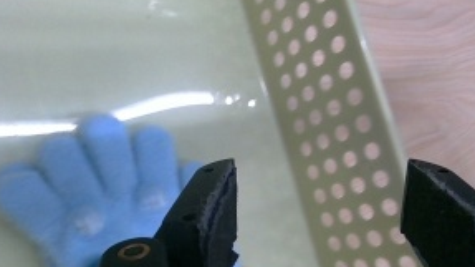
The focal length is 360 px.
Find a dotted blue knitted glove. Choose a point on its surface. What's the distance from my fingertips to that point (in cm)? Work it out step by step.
Where the fingertips would meet: pixel (320, 188), depth ≈ 11.4 cm
Dotted blue knitted glove: pixel (86, 201), depth ≈ 15.1 cm
Forward = object depth − fingertip depth = 15.1 − 11.4 = 3.7 cm
Right of the fingertips ≈ -9.5 cm
Down from the fingertips ≈ 0.8 cm
Total distance = √(forward² + right² + down²) = √(3.7² + (-9.5)² + 0.8²) = 10.2 cm
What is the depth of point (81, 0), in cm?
18.9
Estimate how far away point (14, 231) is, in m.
0.152
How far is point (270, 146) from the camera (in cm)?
23.5
